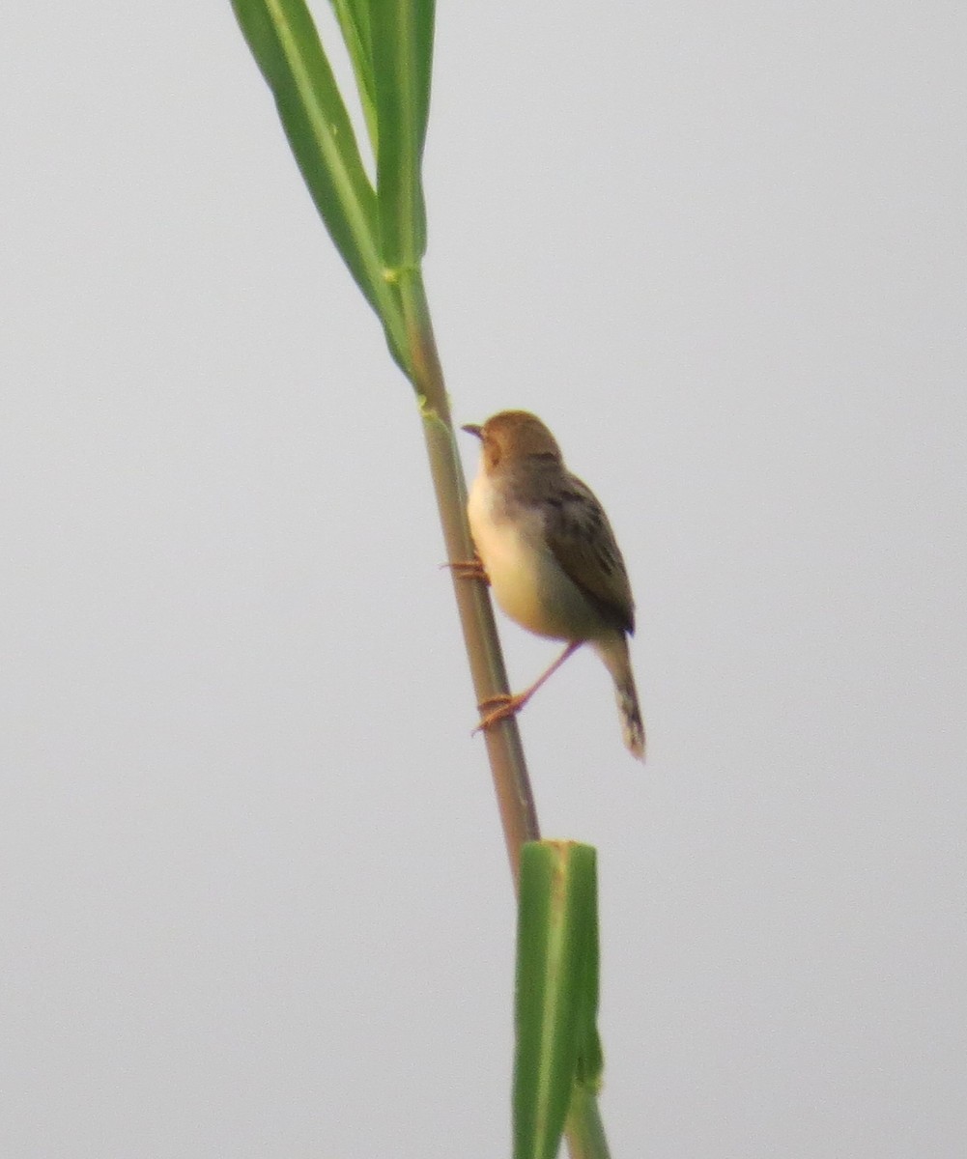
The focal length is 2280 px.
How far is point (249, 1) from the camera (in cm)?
53.0
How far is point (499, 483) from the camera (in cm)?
70.6
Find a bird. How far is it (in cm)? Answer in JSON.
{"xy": [550, 560], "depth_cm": 68.6}
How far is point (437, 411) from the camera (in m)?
0.500
